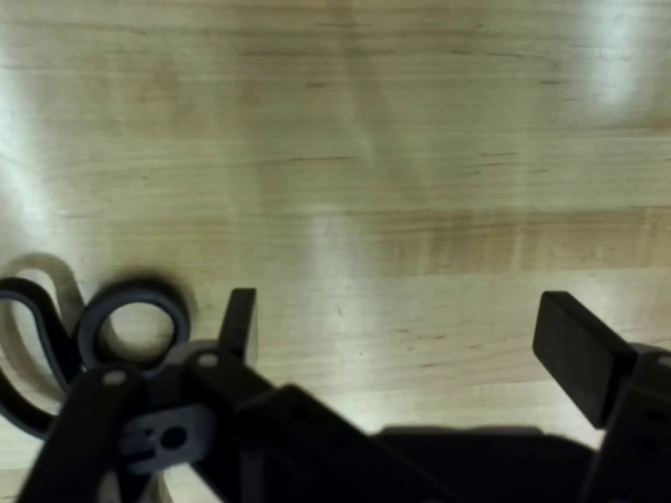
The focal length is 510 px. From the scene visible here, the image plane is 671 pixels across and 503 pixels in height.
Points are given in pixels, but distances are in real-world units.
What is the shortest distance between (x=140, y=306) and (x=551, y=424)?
0.189m

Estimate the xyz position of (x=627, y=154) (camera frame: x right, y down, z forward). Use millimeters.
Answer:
(106, -35, 195)

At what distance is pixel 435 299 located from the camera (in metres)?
0.204

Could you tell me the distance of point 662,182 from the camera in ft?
0.664

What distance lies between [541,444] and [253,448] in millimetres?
52

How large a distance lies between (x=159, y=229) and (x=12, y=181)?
0.047m

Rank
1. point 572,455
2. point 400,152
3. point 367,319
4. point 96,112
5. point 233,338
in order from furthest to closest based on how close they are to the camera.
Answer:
point 367,319, point 400,152, point 96,112, point 233,338, point 572,455

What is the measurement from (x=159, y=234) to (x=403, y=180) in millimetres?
87

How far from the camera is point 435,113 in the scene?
6.92 inches

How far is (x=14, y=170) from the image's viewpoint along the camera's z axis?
15.7 cm

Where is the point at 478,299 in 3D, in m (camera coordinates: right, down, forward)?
(0.056, 0.019, 0.207)

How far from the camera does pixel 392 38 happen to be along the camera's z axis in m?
0.164

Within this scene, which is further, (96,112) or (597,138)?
(597,138)

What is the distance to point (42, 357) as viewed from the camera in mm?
183

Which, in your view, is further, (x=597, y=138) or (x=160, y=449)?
(x=597, y=138)

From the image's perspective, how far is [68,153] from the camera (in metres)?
0.159

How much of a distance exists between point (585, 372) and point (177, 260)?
130 millimetres

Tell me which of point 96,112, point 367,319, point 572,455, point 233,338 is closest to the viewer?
point 572,455

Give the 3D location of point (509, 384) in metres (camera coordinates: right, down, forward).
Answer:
(0.075, 0.058, 0.227)

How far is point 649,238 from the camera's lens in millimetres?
211

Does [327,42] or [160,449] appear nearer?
[160,449]

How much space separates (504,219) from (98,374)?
15.0cm

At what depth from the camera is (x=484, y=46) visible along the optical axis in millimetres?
171
